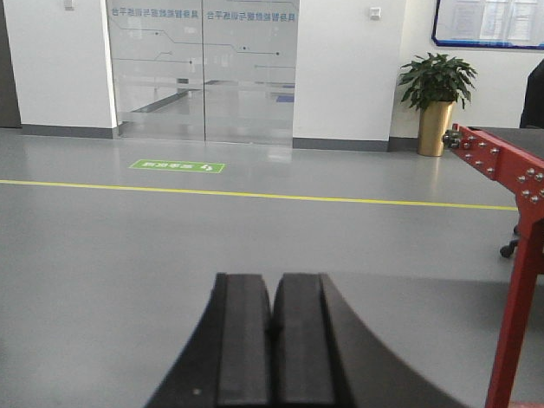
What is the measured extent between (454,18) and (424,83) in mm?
715

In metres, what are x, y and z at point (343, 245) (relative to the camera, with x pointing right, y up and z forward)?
(0.371, -0.215, 2.214)

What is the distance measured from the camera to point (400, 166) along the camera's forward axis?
365.3 cm

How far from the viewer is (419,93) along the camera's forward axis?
3.83 meters

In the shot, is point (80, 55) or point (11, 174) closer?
point (11, 174)

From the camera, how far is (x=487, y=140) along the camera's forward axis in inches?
47.25

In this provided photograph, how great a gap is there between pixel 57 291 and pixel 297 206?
56.85 inches

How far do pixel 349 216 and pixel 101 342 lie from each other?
157.5cm

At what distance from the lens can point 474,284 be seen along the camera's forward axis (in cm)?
190.0

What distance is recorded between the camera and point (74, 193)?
9.279 ft

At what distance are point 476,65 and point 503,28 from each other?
0.39m

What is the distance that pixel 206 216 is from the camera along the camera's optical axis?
250.5 centimetres

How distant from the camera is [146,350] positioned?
144.7 centimetres

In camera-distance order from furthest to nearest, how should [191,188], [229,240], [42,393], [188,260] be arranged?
1. [191,188]
2. [229,240]
3. [188,260]
4. [42,393]

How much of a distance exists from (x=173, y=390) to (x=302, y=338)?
30 mm

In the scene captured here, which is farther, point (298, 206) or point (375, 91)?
point (375, 91)

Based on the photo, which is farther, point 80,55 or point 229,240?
point 80,55

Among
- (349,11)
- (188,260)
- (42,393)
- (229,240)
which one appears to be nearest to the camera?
(42,393)

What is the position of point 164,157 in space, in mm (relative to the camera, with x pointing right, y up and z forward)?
(-939, 409, 3726)

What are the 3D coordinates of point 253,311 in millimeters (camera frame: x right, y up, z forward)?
(-4, -26, 104)

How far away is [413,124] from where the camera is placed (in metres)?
4.13

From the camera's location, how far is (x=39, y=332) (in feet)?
4.99

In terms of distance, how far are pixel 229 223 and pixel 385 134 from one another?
2.23 metres
